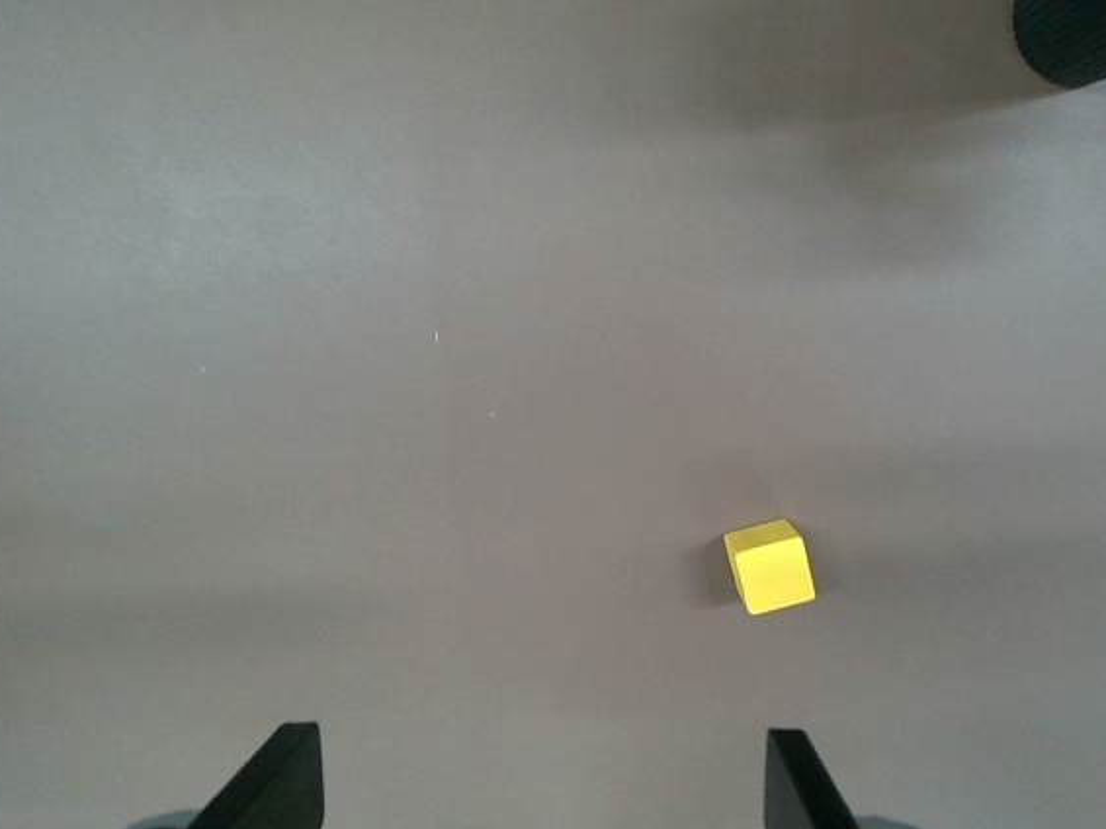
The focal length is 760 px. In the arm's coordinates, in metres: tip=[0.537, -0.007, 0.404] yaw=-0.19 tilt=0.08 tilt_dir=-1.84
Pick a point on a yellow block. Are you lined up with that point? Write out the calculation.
Yellow block: pixel (766, 556)
Going straight down, the gripper lands at: (583, 449)
Gap right in the image ≈ 0.126 m
Gap up in the image ≈ -0.068 m
Image right, in the arm's axes = (cos(yaw), sin(yaw)) = (cos(-0.19), sin(-0.19)) = (0.982, -0.189)
Image up, in the arm's axes = (-sin(yaw), cos(yaw)) = (0.189, 0.982)
Move = gap right · image right + gap up · image up = 0.126 · (0.982, -0.189) + (-0.068) · (0.189, 0.982) = (0.111, -0.091) m
Goal = tip + move = (0.537, -0.007) + (0.111, -0.091) = (0.648, -0.098) m
Distance to move = √(0.111² + (-0.091)²) = 0.144 m
Lined up (within 0.02 m)? 0.144 ≥ 0.02, so no
